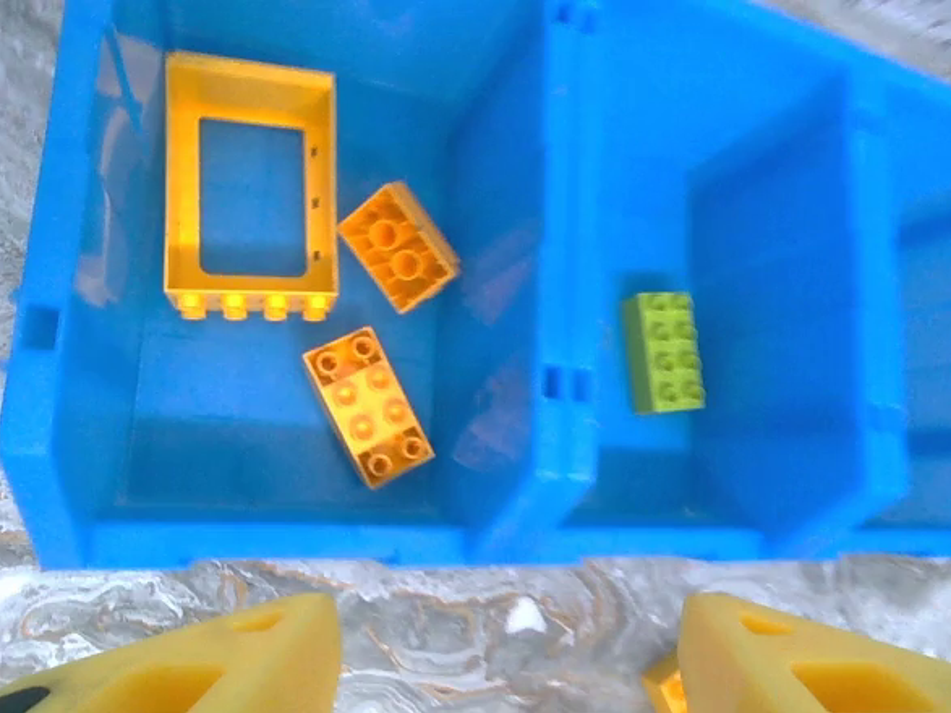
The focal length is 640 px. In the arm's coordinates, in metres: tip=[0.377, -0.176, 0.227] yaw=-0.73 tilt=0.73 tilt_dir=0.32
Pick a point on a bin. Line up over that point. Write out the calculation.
Bin: pixel (561, 324)
Going straight down, the gripper lands at: (340, 554)
Error right in the picture ≈ 0.059 m
Error up in the picture ≈ 0.077 m
Picture right, in the arm's axes = (cos(yaw), sin(yaw)) = (cos(-0.73), sin(-0.73)) = (0.745, -0.667)
Picture up, in the arm's axes = (-sin(yaw), cos(yaw)) = (0.667, 0.745)
Move = error right · picture right + error up · picture up = 0.059 · (0.745, -0.667) + 0.077 · (0.667, 0.745) = (0.095, 0.018) m
New position = tip + move = (0.377, -0.176) + (0.095, 0.018) = (0.472, -0.158) m
Distance to move = √(0.095² + 0.018²) = 0.097 m
Already lined up (within 0.02 m)? 0.097 ≥ 0.02, so no
